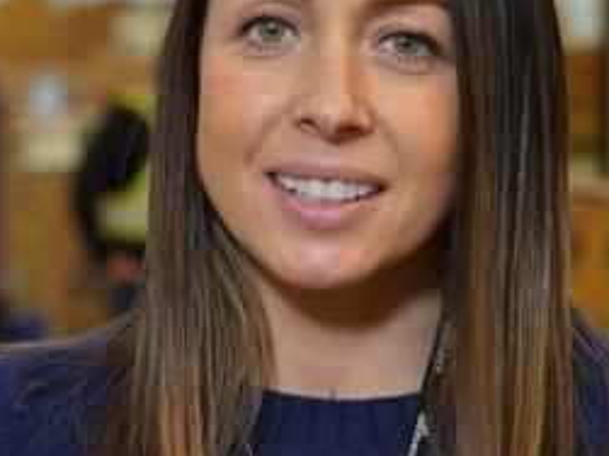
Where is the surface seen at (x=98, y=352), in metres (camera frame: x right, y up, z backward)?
(-0.13, -0.08, -1.52)

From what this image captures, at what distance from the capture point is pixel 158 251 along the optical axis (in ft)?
4.90

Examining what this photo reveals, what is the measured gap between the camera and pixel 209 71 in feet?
4.69

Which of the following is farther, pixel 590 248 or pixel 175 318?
pixel 590 248

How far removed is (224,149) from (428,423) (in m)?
0.20

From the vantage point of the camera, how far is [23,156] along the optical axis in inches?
418

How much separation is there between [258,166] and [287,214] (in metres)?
0.03

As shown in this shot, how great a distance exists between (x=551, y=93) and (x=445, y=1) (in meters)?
0.09

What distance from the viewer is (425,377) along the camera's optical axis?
1444 mm

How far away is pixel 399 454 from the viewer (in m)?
1.43

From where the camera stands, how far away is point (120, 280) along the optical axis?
22.7ft

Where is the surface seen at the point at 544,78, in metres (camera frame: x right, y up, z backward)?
(0.14, 0.09, -1.40)

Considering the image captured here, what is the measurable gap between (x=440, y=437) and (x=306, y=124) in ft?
0.66

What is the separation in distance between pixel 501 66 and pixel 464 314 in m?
0.15

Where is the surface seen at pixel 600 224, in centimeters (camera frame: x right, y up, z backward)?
(57, 1, -470)

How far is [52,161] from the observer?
10.5 meters

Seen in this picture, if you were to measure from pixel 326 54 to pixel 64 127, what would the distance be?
31.4 feet

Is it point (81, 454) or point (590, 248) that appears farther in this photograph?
point (590, 248)

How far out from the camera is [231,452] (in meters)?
1.43

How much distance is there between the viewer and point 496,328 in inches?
55.1
